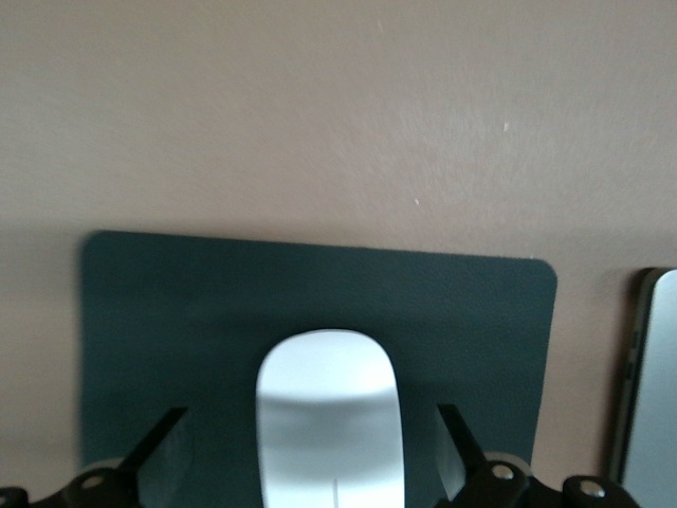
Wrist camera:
Q1. How far away from the viewer does the spot at (217, 377) sit? [centimeters]
A1. 18.1 centimetres

Q2. What depth would a depth sensor at the camera report for the white mouse at (330, 424)? [centimeters]
A2. 16.9 centimetres

Q3. What is the depth separation between the spot at (143, 459) and the spot at (281, 302), the farther of the two? [centimeters]
A3. 6.3 centimetres

Q4. Estimate how far from the lens the spot at (225, 360) is. [centimeters]
A4. 18.0 centimetres

Q5. What's the depth to the spot at (103, 387)? [centimeters]
A5. 17.8 centimetres

Q6. Using depth, how far is the spot at (289, 366) from the white mouse at (330, 424)? [centimeters]
A6. 3.0 centimetres

